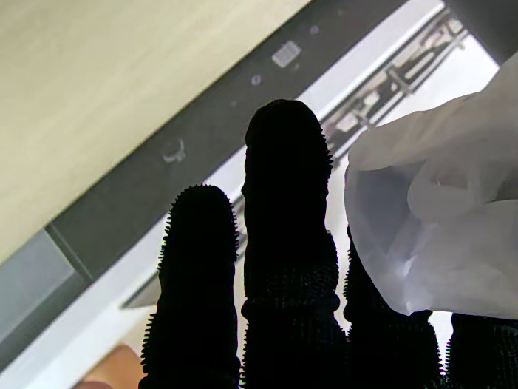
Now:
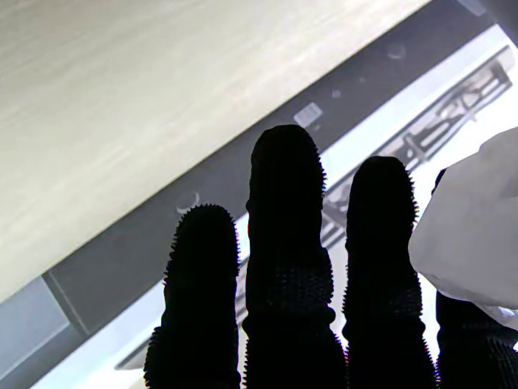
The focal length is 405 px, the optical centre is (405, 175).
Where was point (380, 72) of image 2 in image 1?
[359, 4]
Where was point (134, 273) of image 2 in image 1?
[130, 220]
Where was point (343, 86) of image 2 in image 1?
[321, 20]
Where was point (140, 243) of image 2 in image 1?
[131, 192]
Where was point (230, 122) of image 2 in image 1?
[203, 65]
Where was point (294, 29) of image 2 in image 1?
out of view
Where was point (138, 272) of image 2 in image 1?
[133, 220]
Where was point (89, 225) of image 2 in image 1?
[78, 176]
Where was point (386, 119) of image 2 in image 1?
[369, 53]
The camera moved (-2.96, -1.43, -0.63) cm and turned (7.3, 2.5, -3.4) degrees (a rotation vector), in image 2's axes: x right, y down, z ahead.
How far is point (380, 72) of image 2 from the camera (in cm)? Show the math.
In image 1: (359, 4)
Lens distortion: small
Corrected for the turn = (359, 4) rotated by (-7.3, -2.5, 3.4) degrees = (352, 58)
Parallax in x = 352 − 380 = -28 px
Pixels from centre = 352 − 405 = -53 px
Depth = (focal length × move right − pixels from centre × move ahead) ÷ parallax = (405 × (-2.96) − (-53) × (-0.63)) ÷ (-28) = (-1198.8 − 33.39) ÷ (-28) = -1232.19 ÷ (-28) = 44.0 cm
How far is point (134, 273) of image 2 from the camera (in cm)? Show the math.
In image 1: (130, 220)
Lens distortion: small
Corrected for the turn = (130, 220) rotated by (-7.3, -2.5, 3.4) degrees = (93, 258)
Parallax in x = 93 − 134 = -41 px
Pixels from centre = 93 − 405 = -312 px
Depth = (focal length × move right − pixels from centre × move ahead) ÷ parallax = (405 × (-2.96) − (-312) × (-0.63)) ÷ (-41) = (-1198.8 − 196.56) ÷ (-41) = -1395.36 ÷ (-41) = 34.0 cm
